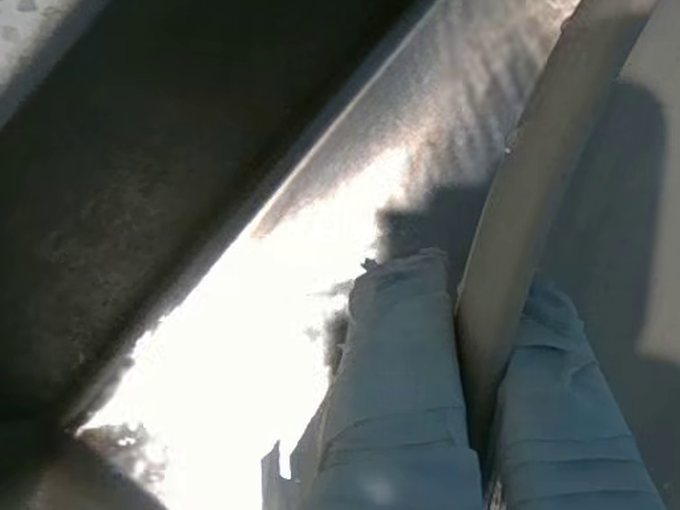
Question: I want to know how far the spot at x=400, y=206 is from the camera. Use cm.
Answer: ~44.6 centimetres

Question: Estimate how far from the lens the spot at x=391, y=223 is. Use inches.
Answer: ~17.6 inches

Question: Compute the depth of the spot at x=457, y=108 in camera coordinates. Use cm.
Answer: ~44.9 centimetres

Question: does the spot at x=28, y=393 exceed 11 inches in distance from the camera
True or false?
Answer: True

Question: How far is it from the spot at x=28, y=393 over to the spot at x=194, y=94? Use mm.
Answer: ~152 millimetres

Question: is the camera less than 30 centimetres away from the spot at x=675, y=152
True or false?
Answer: True

